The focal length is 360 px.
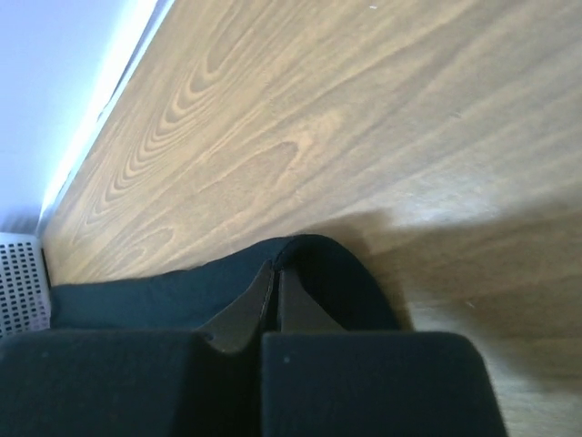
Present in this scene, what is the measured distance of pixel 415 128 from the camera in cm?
13.2

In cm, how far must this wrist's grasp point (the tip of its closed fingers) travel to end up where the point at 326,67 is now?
8.9

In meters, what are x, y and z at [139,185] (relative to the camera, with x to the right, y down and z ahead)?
(-0.135, -0.032, 0.316)

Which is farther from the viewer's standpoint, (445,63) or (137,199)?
(137,199)

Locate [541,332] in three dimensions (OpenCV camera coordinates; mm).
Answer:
(78, 35, 111)

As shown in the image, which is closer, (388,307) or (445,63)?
(445,63)

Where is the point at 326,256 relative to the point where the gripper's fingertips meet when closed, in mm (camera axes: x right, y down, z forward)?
(20, -3, 13)

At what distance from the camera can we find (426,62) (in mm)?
126

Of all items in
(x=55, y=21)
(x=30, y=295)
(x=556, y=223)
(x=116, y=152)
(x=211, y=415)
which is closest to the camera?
(x=211, y=415)

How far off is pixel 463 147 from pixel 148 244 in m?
0.273

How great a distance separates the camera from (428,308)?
0.137 meters

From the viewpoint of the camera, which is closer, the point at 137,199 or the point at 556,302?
the point at 556,302

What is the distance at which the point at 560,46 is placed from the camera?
9.9cm

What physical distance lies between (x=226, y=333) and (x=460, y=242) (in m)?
0.089

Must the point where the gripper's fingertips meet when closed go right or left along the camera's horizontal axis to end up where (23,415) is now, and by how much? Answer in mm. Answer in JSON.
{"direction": "left", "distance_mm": 17}

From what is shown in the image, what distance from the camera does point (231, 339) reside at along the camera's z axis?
0.073 metres

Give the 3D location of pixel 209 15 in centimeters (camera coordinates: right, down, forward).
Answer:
(-5.0, -12.3, 21.4)

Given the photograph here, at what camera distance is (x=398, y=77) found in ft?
0.440

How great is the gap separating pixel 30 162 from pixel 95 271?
17.0 centimetres

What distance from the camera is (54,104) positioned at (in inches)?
14.32

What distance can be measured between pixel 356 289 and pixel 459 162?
66 millimetres

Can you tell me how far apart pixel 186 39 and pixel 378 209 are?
0.586 ft

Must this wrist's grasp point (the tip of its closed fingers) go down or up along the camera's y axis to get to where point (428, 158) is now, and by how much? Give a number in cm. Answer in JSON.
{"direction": "up", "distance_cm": 4.2}

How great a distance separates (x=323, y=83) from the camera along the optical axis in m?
0.160

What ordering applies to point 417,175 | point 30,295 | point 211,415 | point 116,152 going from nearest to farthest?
1. point 211,415
2. point 417,175
3. point 116,152
4. point 30,295

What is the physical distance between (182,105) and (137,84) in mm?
77

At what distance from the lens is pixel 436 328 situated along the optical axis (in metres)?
0.136
